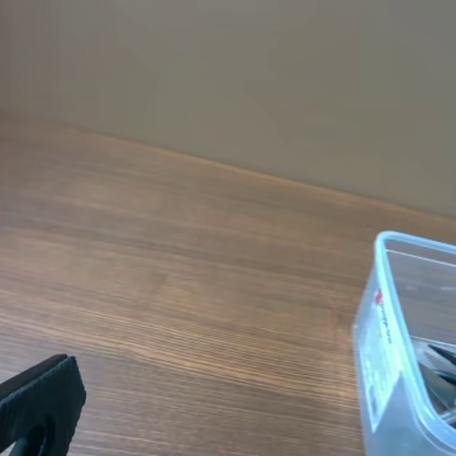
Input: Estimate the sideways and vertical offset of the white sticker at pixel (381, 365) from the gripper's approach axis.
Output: 2.5 inches to the right; 4.6 inches down.
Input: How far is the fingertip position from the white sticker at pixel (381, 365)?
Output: 7.1 inches.
